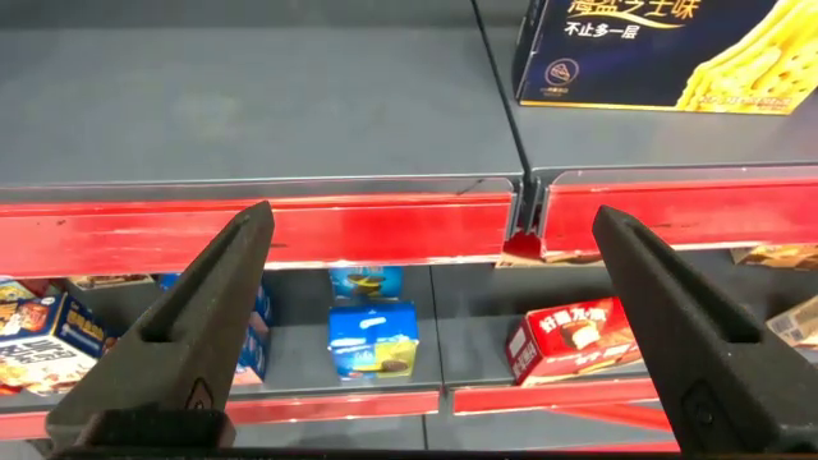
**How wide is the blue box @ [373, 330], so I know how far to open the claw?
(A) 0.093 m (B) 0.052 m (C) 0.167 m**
(A) 0.093 m

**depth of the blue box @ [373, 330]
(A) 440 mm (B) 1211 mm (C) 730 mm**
(A) 440 mm

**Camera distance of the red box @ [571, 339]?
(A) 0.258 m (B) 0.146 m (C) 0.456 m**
(C) 0.456 m

